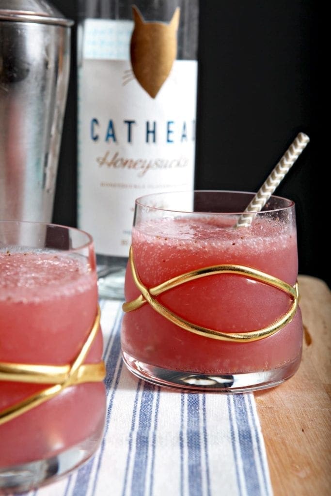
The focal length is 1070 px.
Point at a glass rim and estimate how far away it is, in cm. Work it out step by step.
Pixel: (160, 209)
Edges: (134, 201), (293, 204)
Size in pixels = √((293 - 134)² + (204 - 201)²) = 159 px
Actual size ≈ 8.1 cm
Distance from the camera = focal length · actual size / size in pixels = 1070 · 8.1 / 159 = 54.5 cm
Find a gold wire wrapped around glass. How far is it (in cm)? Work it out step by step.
Pixel: (205, 273)
Edges: (125, 303), (296, 309)
Size in pixels = √((296 - 125)² + (309 - 303)²) = 171 px
Actual size ≈ 8.2 cm
Distance from the camera = focal length · actual size / size in pixels = 1070 · 8.2 / 171 = 51.3 cm
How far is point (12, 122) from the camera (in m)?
0.608
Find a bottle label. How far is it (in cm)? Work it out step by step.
Pixel: (129, 140)
Edges: (111, 255), (131, 24)
Size in pixels = √((131 - 111)² + (255 - 24)²) = 232 px
Actual size ≈ 14.4 cm
Distance from the camera = focal length · actual size / size in pixels = 1070 · 14.4 / 232 = 66.4 cm
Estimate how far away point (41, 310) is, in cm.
44.2
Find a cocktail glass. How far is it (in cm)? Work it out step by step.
Pixel: (212, 293)
Edges: (204, 191), (219, 390)
Size in pixels = √((219 - 204)² + (390 - 191)²) = 200 px
Actual size ≈ 9.8 cm
Distance from the camera = focal length · actual size / size in pixels = 1070 · 9.8 / 200 = 52.4 cm
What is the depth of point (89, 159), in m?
0.676
